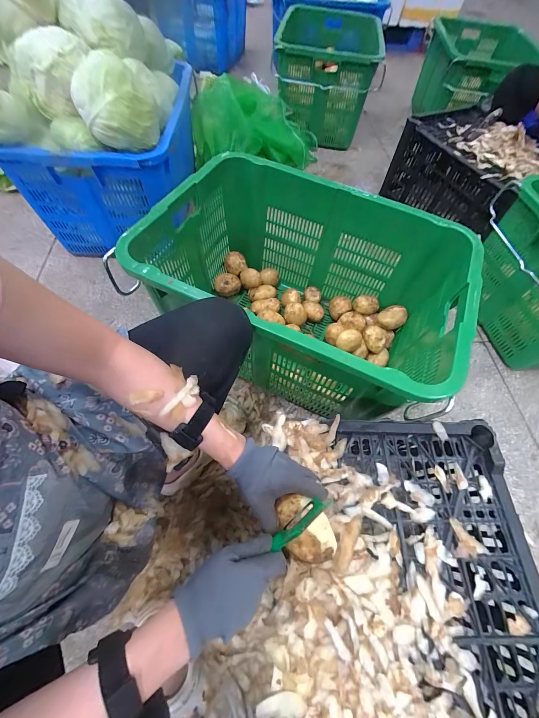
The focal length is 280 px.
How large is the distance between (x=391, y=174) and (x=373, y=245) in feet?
2.83

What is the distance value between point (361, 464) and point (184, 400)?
11.87 inches

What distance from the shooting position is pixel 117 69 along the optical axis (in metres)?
0.63

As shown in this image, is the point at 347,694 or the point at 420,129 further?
the point at 420,129

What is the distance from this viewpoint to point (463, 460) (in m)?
0.47

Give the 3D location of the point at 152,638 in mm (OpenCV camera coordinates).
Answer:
(-108, 258, 261)

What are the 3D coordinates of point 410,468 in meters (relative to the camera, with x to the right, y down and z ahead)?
(0.231, 0.179, 0.461)

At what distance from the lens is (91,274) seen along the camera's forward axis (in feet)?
3.32

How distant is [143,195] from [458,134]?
4.046 ft

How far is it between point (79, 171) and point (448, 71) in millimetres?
2375

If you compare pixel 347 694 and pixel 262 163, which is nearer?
pixel 347 694

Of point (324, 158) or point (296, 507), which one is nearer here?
point (296, 507)

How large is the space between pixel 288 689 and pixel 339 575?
0.13 meters

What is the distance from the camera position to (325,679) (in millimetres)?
326

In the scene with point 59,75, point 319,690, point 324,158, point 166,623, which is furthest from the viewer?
point 324,158

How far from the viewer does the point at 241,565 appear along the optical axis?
31.0 cm

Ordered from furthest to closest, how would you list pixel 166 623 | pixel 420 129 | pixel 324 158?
pixel 324 158, pixel 420 129, pixel 166 623

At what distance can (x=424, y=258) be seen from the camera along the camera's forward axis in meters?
0.72

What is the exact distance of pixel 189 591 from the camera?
0.29 metres

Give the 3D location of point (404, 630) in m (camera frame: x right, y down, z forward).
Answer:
(0.170, 0.342, 0.355)

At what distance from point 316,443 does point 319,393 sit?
0.20 metres

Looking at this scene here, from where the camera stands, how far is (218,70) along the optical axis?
78.41 inches

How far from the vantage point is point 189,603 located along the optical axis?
0.29m
